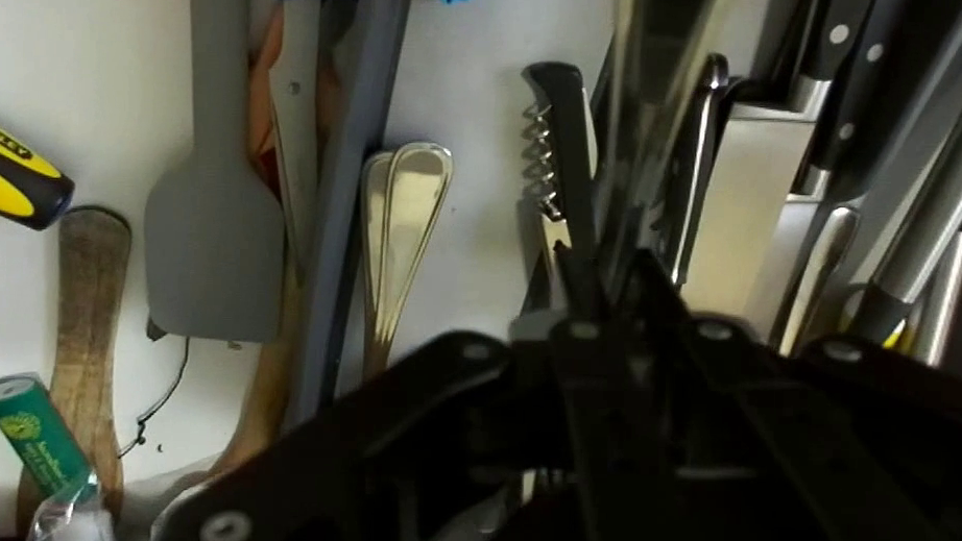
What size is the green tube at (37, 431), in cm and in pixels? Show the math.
True size: about 6.1 cm
Opposite edges: (2, 377), (72, 485)
Apparent size = sqrt((72 - 2)^2 + (485 - 377)^2) = 129 px
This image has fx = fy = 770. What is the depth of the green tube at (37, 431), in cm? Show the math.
Depth = focal length * true size / apparent size = 770 * 6.1 / 129 = 36.4 cm
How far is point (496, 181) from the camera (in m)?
0.314
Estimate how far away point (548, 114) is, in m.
0.293
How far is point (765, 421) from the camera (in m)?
0.096
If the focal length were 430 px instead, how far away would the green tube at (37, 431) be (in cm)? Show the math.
Depth = focal length * true size / apparent size = 430 * 6.1 / 129 = 20.3 cm
